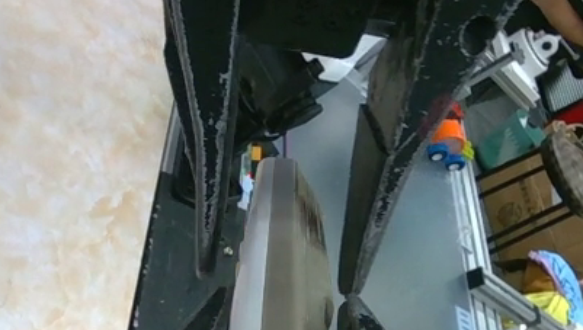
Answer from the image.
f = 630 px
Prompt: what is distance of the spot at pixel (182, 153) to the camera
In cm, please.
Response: roughly 59.1 cm

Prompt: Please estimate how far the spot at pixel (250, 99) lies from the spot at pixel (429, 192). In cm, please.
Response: roughly 49.4 cm

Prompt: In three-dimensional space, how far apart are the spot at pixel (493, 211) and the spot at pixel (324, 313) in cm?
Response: roughly 251.9 cm

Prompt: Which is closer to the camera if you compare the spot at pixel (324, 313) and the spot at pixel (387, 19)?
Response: the spot at pixel (324, 313)

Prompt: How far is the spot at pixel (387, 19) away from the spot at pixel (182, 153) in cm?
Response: roughly 44.4 cm

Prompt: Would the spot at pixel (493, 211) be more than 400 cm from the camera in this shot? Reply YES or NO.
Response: NO

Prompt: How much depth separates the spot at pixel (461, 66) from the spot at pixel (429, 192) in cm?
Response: roughly 81.0 cm

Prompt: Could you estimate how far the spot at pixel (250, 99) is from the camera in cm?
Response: roughly 54.1 cm

